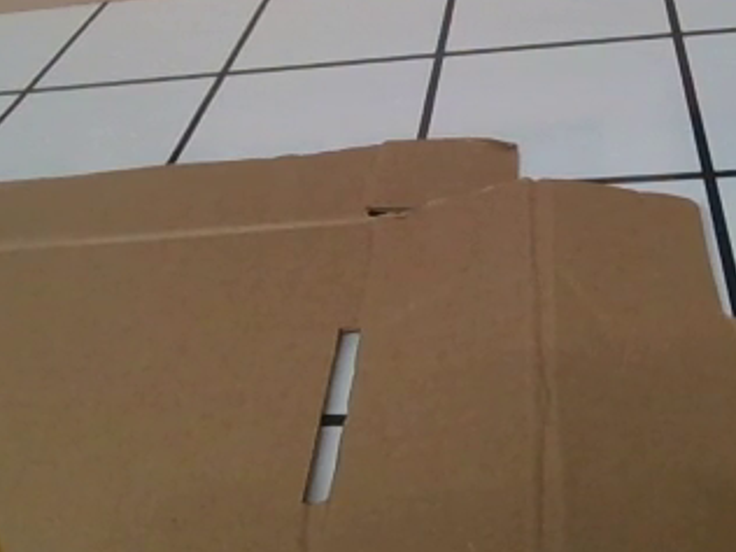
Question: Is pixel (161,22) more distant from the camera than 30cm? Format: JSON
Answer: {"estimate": true}

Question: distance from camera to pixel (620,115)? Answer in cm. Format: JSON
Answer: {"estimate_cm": 32.8}

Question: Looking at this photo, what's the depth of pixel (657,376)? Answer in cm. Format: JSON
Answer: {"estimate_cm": 23.4}

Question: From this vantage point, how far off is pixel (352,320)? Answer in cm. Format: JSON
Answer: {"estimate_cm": 27.3}

